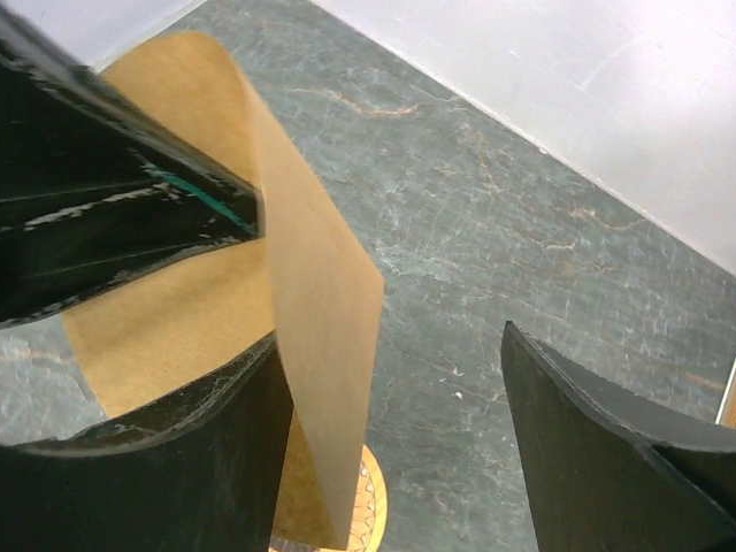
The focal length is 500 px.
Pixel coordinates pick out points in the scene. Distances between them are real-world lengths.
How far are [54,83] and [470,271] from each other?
51.4cm

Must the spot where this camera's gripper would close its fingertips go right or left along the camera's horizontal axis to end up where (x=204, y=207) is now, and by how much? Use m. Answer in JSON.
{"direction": "left", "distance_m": 0.055}

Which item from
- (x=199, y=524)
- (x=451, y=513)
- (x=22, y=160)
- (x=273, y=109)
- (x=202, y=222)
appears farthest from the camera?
(x=273, y=109)

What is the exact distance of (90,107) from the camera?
0.370 feet

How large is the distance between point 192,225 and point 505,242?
0.51 m

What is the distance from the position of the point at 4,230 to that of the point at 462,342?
0.48 metres

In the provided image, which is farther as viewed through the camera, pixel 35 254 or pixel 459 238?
pixel 459 238

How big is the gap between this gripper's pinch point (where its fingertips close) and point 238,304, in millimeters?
49

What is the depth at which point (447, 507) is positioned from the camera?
0.48 meters

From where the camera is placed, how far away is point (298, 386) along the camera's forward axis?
13.4cm

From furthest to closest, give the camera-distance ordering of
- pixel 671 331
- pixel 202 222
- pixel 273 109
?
pixel 273 109 → pixel 671 331 → pixel 202 222

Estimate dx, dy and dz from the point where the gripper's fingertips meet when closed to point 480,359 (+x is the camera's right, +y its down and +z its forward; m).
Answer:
(0.115, 0.075, 0.393)

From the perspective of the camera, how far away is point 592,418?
7.8 cm

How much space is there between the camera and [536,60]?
0.58 m

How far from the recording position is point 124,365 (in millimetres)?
142

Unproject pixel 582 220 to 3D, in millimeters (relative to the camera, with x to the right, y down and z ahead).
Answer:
(280, -73, 626)

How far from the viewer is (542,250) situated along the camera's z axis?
604 millimetres

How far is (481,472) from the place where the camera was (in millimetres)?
494

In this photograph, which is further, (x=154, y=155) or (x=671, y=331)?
(x=671, y=331)

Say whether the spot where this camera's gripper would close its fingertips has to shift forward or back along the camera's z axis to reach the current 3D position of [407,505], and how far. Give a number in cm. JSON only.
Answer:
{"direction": "forward", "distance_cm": 32.9}

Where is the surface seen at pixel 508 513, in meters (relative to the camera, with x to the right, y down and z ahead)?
(0.140, 0.236, 0.480)

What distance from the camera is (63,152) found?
0.12 m

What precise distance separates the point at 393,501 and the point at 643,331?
0.35 m

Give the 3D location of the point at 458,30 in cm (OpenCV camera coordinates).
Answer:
(11.7, -31.6, 62.8)

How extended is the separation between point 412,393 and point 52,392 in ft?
1.16

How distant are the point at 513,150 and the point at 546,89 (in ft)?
0.29
